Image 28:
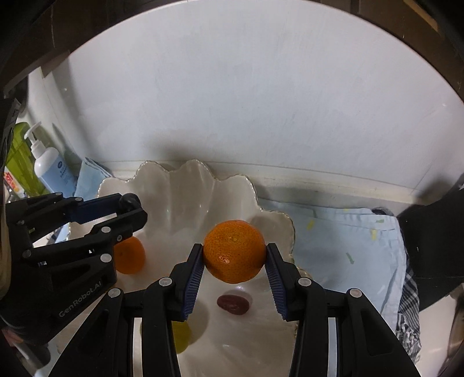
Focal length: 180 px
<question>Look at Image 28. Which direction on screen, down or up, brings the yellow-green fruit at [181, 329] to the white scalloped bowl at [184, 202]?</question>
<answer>Up.</answer>
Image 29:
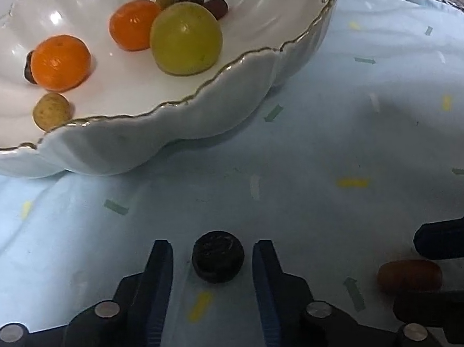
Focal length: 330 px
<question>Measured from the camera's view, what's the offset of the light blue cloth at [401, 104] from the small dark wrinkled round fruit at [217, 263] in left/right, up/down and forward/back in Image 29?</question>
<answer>Right by 0.118 metres / up by 0.079 metres / forward by 0.050 metres.</answer>
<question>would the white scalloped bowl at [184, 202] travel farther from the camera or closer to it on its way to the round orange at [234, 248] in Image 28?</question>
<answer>Closer.</answer>
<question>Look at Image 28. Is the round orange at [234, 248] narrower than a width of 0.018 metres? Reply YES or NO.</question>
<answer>NO.</answer>
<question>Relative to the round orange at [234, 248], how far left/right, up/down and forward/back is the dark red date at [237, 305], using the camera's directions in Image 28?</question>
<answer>Right by 0.003 metres / down by 0.073 metres / forward by 0.046 metres.</answer>
